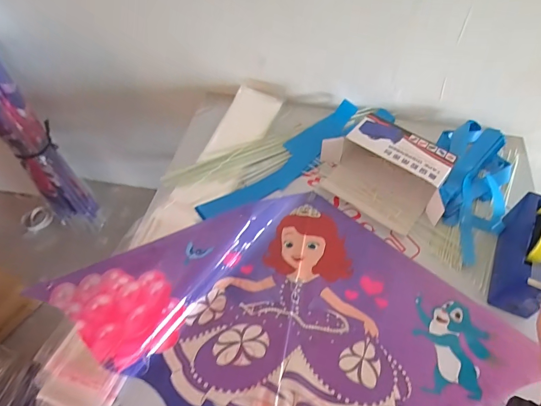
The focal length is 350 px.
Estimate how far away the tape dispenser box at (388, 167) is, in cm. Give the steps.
Opposite edges: (324, 142), (428, 203)
Physical size ≈ 24.7 cm
Apparent size = √((428 − 324)² + (203 − 142)²) = 121 px
Depth = focal length × physical size / apparent size = 350 × 24.7 / 121 = 71.4 cm
